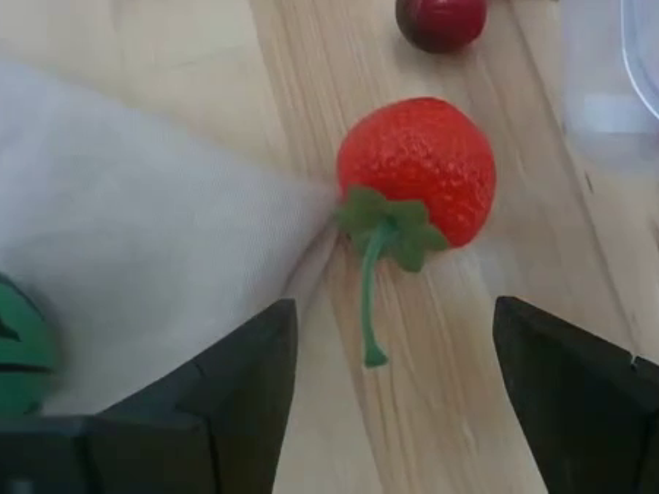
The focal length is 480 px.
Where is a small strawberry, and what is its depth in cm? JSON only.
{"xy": [417, 171], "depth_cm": 10.6}
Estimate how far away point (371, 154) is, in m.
0.109
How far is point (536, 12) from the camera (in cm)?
14.2
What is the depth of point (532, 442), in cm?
8.9
